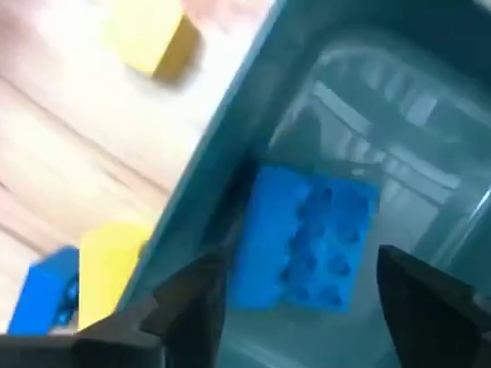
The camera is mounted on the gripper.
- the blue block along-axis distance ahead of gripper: 5 centimeters
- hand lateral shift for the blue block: right by 1 centimeter
